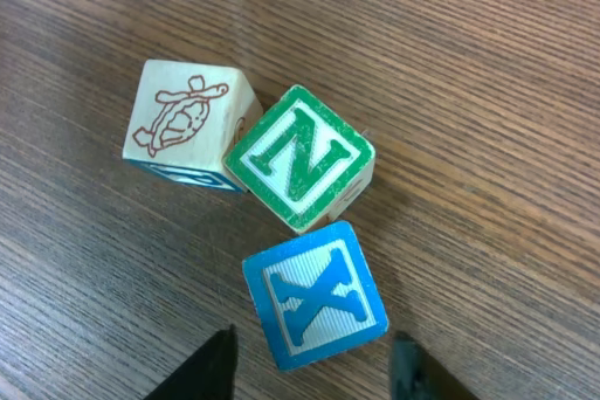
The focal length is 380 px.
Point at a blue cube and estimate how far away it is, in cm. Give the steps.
Pixel: (312, 288)
Edges: (293, 240), (336, 352)
Size in the image = sqrt((336 - 293)^2 + (352 - 240)^2) = 120 px
Real size: about 2.9 cm
Depth = focal length * real size / size in the image = 380 * 2.9 / 120 = 9.2 cm
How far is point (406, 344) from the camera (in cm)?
8.3
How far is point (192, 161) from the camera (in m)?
0.102
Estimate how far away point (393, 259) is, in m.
0.123
